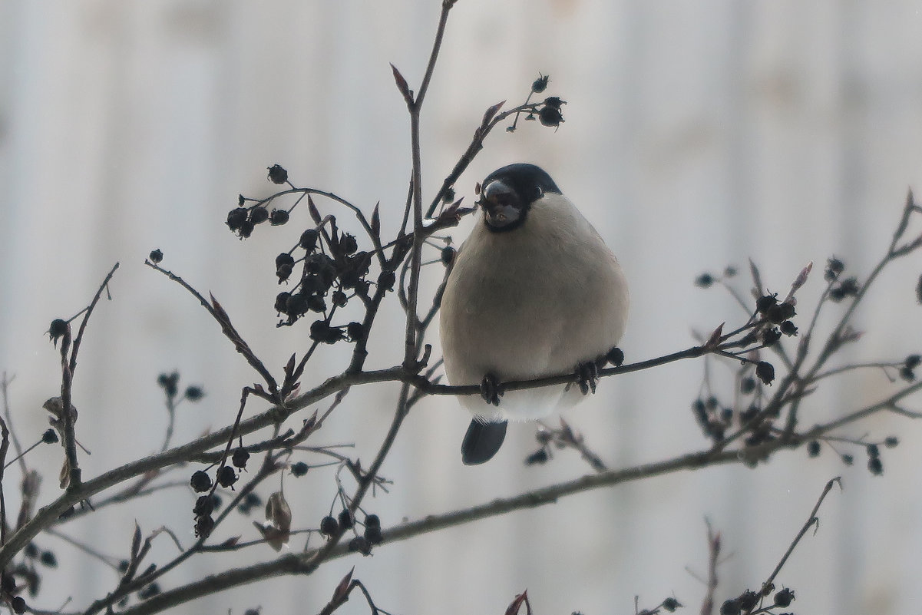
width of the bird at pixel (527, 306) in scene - 0.085 meters
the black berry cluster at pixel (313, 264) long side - 0.071 meters
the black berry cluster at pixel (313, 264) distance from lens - 0.474 meters
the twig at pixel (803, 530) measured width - 0.003 meters
